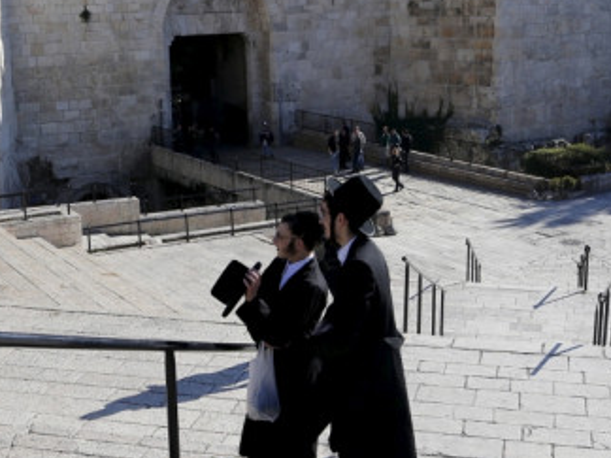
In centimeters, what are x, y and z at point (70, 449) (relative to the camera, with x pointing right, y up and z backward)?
(-112, -105, -459)

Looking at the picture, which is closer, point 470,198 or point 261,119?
point 470,198

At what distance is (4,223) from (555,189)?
10.5m

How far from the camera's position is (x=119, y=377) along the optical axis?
5.96 meters

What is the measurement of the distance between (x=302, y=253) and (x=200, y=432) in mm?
1619

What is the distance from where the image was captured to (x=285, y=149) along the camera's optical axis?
21.8 meters

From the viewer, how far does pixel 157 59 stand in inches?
809

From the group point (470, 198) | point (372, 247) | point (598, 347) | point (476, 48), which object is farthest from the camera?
point (476, 48)

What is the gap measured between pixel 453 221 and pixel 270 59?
24.3 feet

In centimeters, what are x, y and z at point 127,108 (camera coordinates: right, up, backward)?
(-384, 260, -2048)

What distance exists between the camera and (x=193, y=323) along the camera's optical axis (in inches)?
286

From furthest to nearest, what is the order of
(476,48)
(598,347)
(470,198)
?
(476,48), (470,198), (598,347)

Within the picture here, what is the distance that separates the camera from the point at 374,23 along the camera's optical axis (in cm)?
2325

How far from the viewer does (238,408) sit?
5.53 meters

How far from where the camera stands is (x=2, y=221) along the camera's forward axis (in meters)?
12.5

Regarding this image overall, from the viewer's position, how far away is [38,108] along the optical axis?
19.5 m

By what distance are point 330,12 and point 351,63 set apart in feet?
4.46

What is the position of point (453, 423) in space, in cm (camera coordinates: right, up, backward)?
(88, -116, -581)

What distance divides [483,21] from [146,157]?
26.7ft

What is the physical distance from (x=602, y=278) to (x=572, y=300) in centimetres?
283

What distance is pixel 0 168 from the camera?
17063 millimetres

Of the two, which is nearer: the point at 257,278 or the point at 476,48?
the point at 257,278

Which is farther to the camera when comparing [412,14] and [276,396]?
[412,14]
